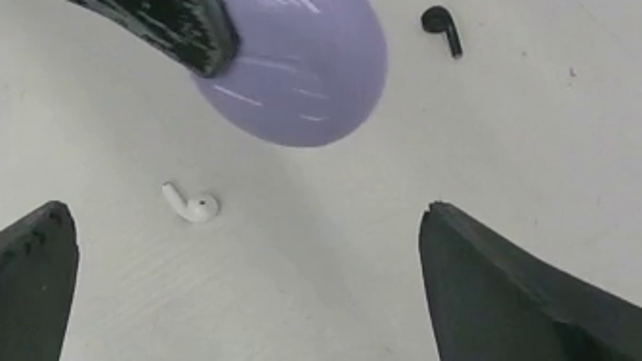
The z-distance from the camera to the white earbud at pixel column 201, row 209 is 387 millimeters.
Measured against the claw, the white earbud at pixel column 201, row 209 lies left.
